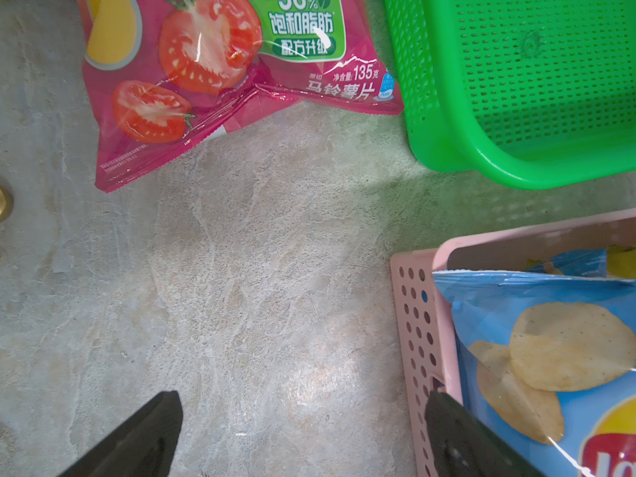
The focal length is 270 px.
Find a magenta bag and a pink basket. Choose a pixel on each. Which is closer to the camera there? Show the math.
Magenta bag: at (192, 68), depth ≈ 13.8 cm
Pink basket: at (422, 348), depth ≈ 20.1 cm
Depths: 13.8 < 20.1
Closer to the camera: magenta bag
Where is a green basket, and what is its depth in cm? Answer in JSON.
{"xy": [549, 92], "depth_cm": 28.0}
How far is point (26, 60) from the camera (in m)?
0.195
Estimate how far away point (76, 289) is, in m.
0.200
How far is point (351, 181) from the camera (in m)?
0.239
